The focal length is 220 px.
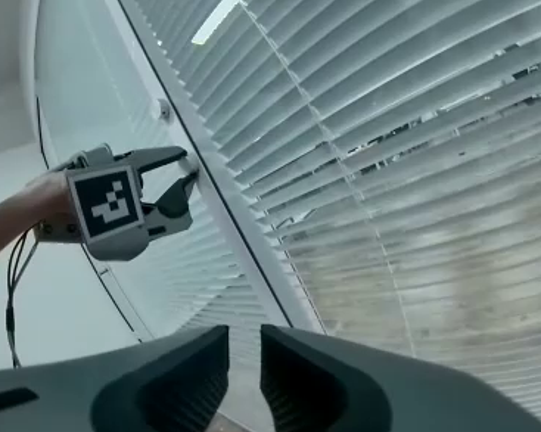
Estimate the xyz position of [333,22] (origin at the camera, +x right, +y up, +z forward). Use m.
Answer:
(0.060, 0.169, 0.160)

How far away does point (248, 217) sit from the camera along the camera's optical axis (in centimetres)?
31.3

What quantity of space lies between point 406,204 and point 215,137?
241 mm

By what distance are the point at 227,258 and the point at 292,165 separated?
0.675 feet

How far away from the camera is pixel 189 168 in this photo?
0.31 metres

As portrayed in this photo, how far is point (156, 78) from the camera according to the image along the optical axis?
0.28m

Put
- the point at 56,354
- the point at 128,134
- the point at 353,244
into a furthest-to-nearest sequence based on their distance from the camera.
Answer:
the point at 56,354 → the point at 128,134 → the point at 353,244

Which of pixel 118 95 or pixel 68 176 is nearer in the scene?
pixel 68 176

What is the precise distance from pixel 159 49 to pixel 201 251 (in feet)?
1.17

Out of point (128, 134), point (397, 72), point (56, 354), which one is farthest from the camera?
point (56, 354)

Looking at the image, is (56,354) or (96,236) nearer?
(96,236)

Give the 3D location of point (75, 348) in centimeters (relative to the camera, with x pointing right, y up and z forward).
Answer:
(-178.7, -126.1, 142.4)

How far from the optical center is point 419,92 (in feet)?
0.50

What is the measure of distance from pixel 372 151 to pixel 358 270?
0.14 meters

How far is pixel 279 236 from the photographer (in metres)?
0.30

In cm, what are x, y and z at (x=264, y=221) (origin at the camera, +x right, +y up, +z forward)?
(-0.8, -0.8, 30.4)

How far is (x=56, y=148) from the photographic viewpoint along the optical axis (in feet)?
3.15

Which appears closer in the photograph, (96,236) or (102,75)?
(96,236)

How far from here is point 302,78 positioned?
0.20m

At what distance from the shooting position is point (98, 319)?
5.389 feet

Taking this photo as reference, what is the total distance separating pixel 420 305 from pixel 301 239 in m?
0.16

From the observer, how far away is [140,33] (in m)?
0.27

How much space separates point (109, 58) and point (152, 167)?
0.36 m
